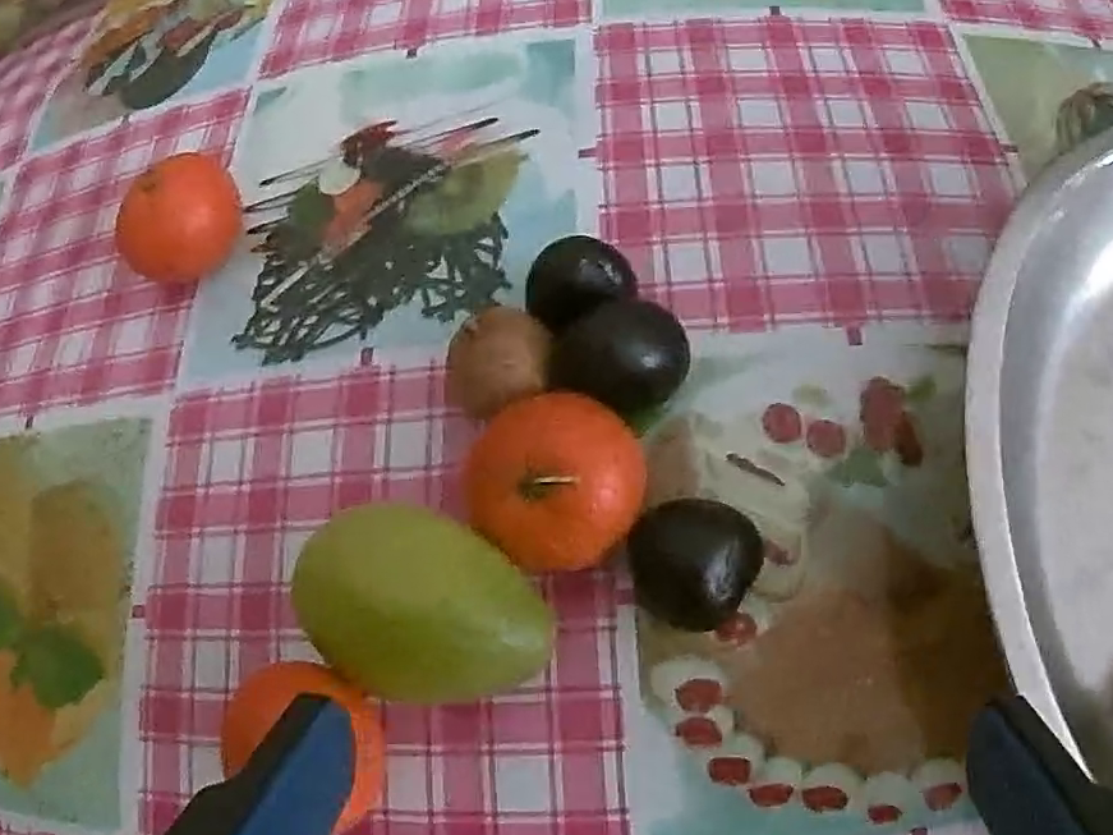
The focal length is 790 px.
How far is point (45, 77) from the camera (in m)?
0.24
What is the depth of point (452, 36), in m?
0.23
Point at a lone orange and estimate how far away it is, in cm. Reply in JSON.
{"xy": [176, 218], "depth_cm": 17.6}
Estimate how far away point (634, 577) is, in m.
0.16
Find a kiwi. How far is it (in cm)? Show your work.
Pixel: (498, 362)
Edge pixels: (446, 383), (547, 333)
Size in pixels = sqrt((547 - 446)**2 + (383 - 333)**2) = 113 px
Actual size ~ 2.5 cm
Distance from the camera = focal length * actual size / size in pixels = 790 * 2.5 / 113 = 17.5 cm
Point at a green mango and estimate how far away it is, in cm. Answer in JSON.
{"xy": [415, 605], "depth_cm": 13.5}
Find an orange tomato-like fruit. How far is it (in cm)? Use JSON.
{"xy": [553, 480], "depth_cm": 14.2}
